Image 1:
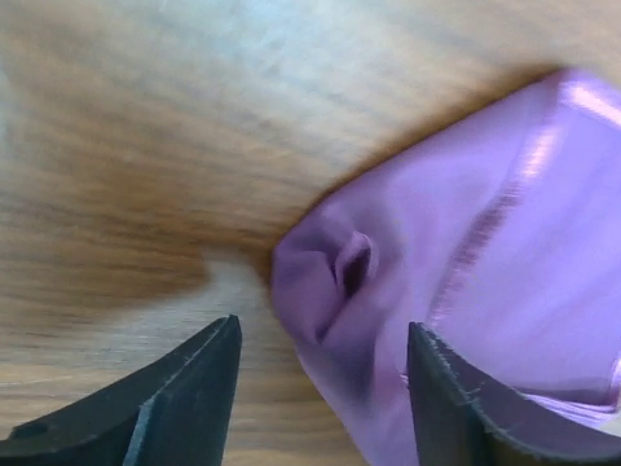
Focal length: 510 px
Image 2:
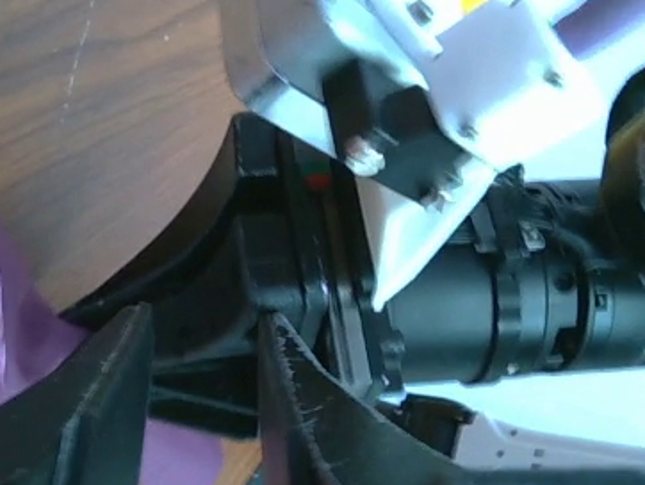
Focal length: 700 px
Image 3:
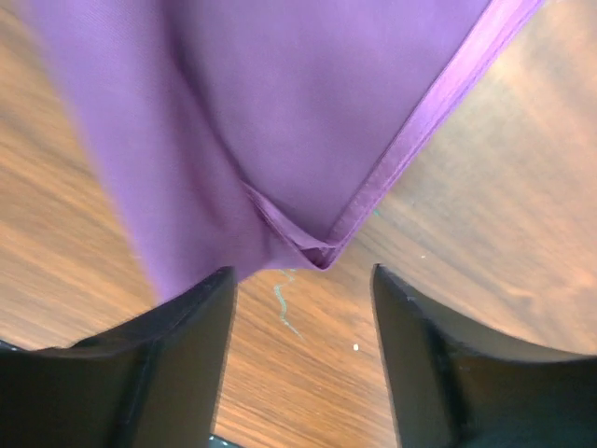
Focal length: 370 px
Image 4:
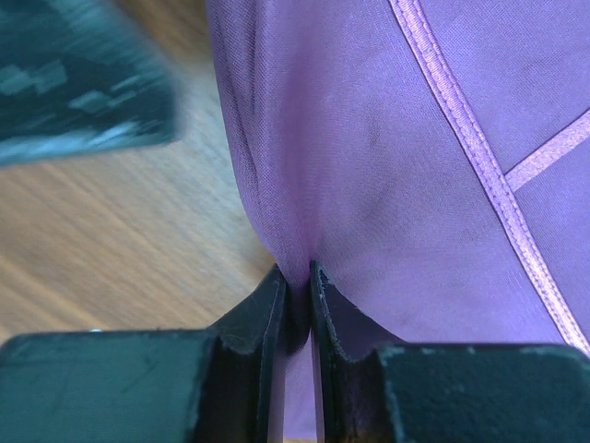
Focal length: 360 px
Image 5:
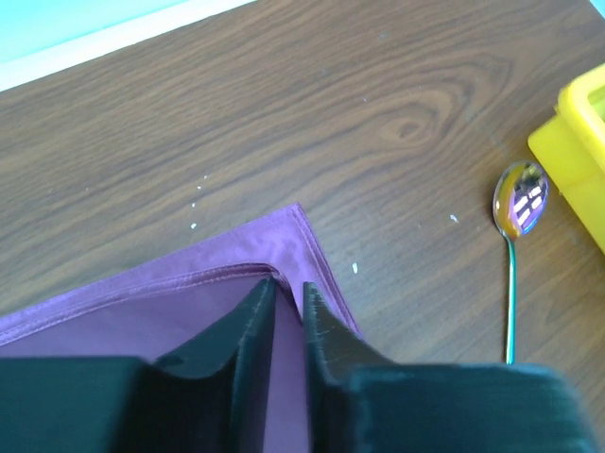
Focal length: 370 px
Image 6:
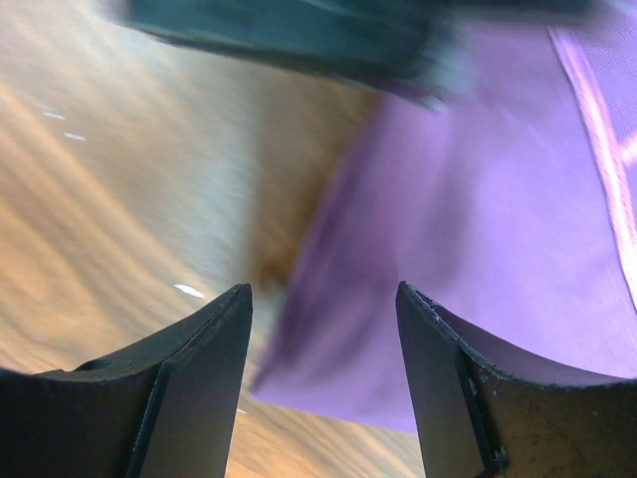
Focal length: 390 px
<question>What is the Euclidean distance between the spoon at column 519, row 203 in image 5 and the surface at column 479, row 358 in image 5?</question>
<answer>11.2 cm</answer>
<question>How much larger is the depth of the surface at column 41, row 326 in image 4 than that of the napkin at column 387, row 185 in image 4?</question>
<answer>4.1 cm</answer>
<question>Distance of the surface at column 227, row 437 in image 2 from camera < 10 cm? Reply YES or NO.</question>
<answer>NO</answer>
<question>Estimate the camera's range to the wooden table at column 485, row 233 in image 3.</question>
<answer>17.4 cm</answer>
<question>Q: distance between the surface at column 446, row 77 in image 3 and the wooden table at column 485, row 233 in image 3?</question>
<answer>7.8 cm</answer>
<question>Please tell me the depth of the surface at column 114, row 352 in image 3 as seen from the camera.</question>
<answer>6.4 cm</answer>
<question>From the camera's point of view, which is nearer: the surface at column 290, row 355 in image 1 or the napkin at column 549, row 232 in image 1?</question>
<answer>The surface at column 290, row 355 in image 1</answer>
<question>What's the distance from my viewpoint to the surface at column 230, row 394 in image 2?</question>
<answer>20.6 cm</answer>
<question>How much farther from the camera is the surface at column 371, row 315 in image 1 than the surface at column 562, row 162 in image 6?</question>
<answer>3.6 cm</answer>
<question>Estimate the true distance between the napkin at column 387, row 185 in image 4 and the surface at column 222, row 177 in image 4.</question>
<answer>6.2 cm</answer>
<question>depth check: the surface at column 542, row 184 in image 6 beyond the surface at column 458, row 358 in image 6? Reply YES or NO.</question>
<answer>YES</answer>
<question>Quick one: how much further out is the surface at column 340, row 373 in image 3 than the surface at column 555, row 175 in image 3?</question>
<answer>8.7 cm</answer>
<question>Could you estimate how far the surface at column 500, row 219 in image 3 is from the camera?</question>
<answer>16.9 cm</answer>
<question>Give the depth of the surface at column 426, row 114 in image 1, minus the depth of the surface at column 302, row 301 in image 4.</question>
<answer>4.0 cm</answer>
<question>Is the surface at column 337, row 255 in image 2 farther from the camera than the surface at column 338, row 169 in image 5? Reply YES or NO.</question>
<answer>NO</answer>
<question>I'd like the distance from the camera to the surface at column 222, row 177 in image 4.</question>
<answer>13.9 cm</answer>
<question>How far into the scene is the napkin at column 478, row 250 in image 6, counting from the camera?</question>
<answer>15.6 cm</answer>
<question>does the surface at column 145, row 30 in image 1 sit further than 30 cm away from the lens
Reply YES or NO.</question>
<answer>NO</answer>
